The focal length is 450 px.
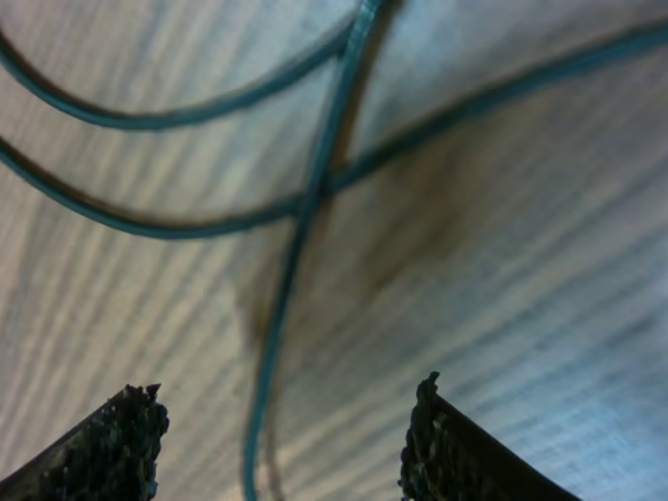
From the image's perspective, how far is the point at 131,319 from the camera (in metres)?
0.151

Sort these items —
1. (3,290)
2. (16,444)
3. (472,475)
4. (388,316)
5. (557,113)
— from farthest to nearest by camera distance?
1. (16,444)
2. (3,290)
3. (388,316)
4. (557,113)
5. (472,475)

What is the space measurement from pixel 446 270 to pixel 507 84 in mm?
47

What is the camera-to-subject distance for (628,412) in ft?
0.409

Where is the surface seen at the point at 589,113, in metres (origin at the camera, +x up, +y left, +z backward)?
(0.030, -0.056, -0.106)

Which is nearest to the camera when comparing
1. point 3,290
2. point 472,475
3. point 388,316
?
point 472,475

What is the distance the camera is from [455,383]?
13.2cm

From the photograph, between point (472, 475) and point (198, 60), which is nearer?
point (472, 475)

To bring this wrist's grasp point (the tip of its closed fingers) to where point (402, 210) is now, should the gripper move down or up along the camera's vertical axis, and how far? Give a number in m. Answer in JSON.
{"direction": "up", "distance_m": 0.045}

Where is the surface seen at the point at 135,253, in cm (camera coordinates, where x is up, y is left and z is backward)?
(-0.1, 6.5, -14.3)

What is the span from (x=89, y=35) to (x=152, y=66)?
22 mm

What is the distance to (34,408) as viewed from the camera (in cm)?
17.7

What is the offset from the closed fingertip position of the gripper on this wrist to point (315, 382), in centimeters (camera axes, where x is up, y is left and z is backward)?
(-0.7, -0.4, -4.8)

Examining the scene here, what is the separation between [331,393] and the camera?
14.2cm

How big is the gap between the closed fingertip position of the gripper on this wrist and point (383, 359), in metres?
0.047

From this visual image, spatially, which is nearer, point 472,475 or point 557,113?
point 472,475

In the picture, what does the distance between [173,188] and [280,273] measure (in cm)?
4.1

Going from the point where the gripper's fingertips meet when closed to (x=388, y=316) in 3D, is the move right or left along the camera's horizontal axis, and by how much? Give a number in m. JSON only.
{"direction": "right", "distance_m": 0.025}

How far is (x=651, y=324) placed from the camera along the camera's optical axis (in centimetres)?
11.7

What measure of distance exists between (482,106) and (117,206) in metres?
0.110

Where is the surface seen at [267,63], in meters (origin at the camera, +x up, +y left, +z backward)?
(0.049, 0.017, -0.116)

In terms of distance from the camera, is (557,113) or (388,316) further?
(388,316)

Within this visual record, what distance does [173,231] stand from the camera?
0.137m

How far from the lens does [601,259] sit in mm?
115

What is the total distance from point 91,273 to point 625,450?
16.9 centimetres

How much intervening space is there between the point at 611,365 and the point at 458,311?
1.55 inches

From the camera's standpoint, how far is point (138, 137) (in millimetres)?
130
